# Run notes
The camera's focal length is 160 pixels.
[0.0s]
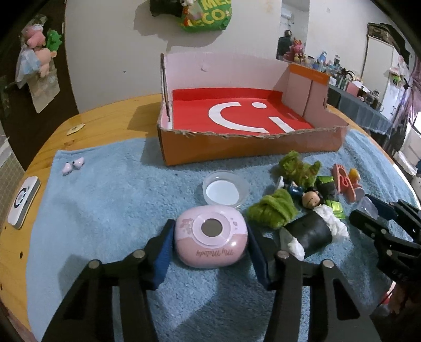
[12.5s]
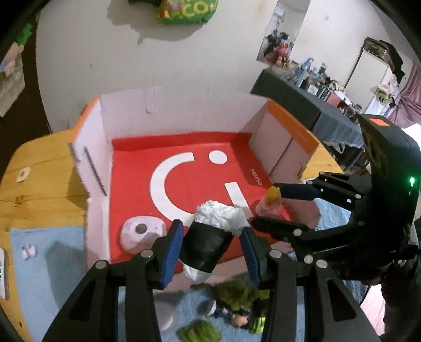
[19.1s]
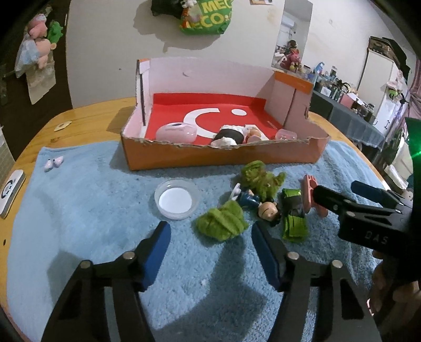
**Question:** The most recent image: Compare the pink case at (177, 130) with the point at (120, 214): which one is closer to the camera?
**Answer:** Pretty sure it's the point at (120, 214).

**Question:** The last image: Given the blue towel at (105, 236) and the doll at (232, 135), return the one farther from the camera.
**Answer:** The doll is further away.

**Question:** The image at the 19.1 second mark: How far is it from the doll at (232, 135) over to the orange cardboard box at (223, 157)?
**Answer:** Looks like 4.3 centimeters.

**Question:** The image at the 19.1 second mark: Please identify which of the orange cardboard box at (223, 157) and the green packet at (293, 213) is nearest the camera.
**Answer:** The green packet, it seems.

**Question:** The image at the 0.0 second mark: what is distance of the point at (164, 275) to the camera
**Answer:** Roughly 7.7 centimeters.

